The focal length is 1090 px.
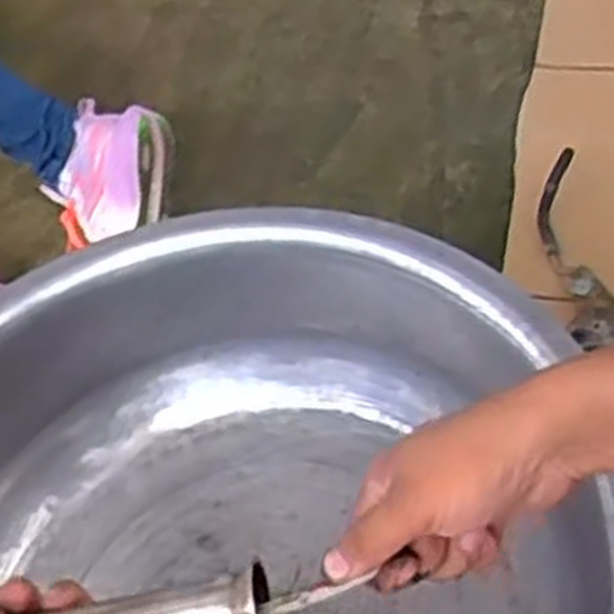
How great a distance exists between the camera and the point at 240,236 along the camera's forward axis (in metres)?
0.767

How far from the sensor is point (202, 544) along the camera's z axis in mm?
800

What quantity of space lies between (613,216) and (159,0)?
2.960 ft

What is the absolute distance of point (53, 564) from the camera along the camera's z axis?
0.820m

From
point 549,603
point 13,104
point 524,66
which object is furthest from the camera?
point 524,66

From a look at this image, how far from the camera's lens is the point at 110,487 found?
2.747 ft

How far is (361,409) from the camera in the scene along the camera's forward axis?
81.3 cm

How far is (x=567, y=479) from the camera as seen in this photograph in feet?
1.694

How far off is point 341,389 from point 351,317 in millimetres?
56

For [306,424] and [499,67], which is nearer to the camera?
[306,424]

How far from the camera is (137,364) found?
814 mm

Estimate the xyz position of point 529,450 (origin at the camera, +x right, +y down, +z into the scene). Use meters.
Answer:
(0.102, 0.066, 0.497)

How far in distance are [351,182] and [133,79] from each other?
0.399m

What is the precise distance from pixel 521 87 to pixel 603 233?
9.84 inches

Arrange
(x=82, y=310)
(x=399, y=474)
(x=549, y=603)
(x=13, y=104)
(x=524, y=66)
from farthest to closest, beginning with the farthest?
(x=524, y=66)
(x=13, y=104)
(x=82, y=310)
(x=549, y=603)
(x=399, y=474)

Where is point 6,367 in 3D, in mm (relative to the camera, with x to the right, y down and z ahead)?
(-204, 41, 777)

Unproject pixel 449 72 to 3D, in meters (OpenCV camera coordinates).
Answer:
(0.205, -0.339, 1.551)

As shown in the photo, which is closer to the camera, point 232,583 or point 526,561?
point 232,583

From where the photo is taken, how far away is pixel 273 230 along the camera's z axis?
29.97 inches

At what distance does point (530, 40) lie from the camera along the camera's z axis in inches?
61.38

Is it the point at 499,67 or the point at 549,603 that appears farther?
the point at 499,67

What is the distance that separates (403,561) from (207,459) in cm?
32.1

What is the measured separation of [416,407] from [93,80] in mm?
1051
